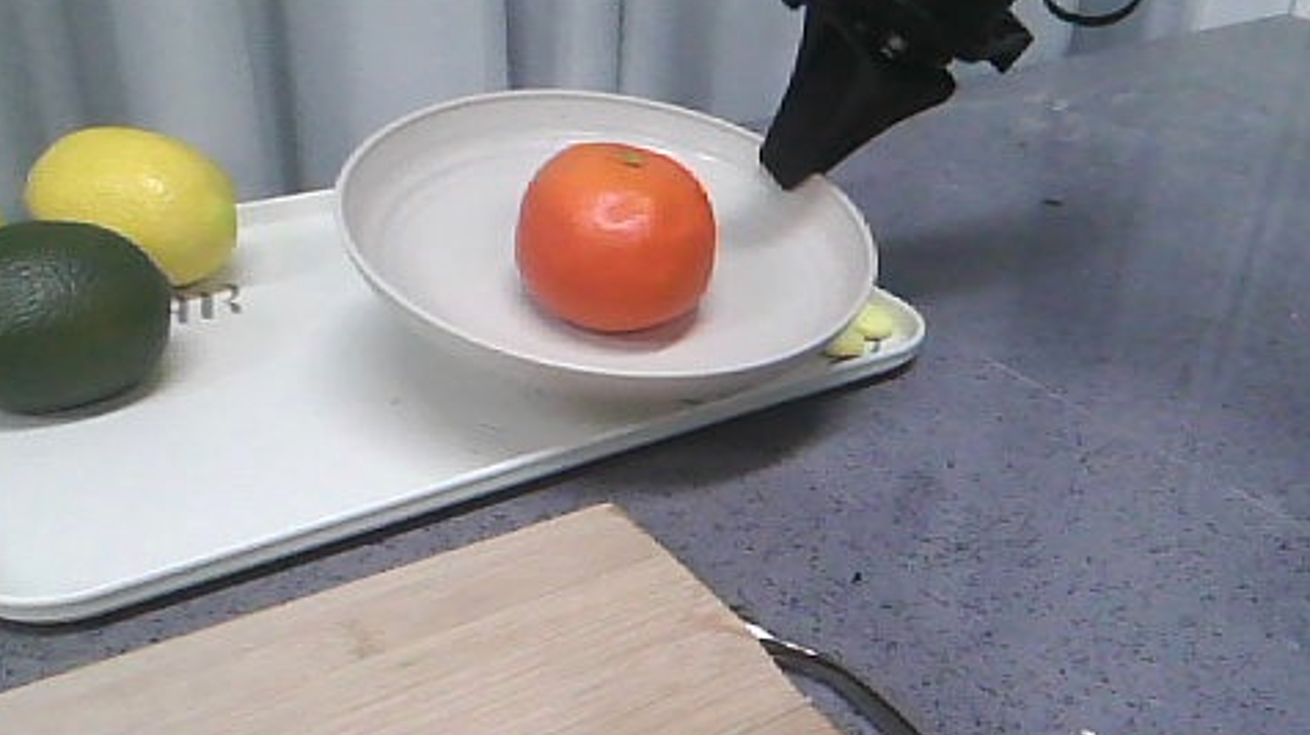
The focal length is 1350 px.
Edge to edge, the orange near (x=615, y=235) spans 72 millimetres.
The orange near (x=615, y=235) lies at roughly 475 millimetres from the camera.
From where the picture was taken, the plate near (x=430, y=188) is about 530 millimetres away.
